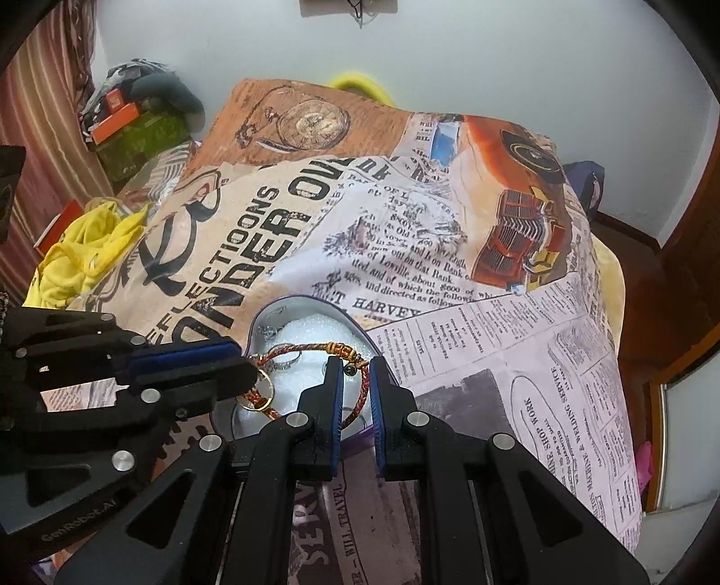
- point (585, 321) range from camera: 18.7 cm
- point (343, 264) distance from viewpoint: 20.1 cm
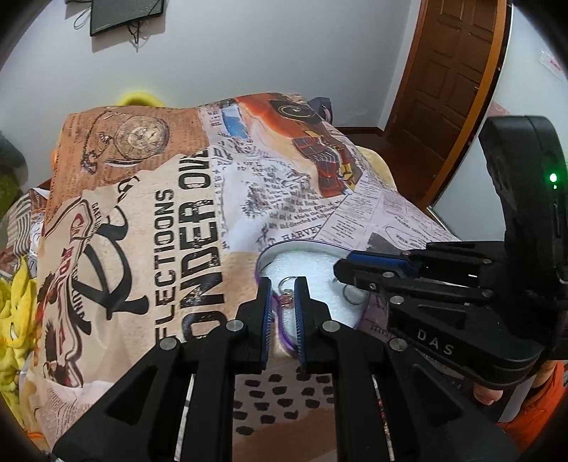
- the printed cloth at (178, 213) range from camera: 21.8 cm
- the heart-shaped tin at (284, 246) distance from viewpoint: 19.4 cm
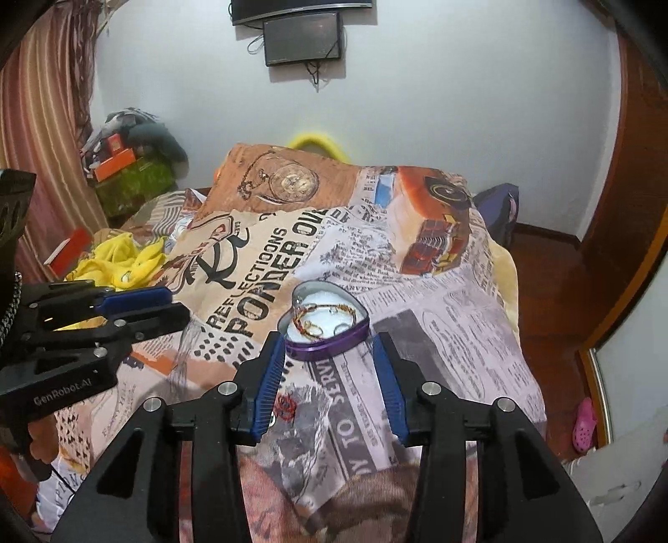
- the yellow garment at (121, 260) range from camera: 55.3 cm
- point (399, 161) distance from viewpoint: 131.0 cm
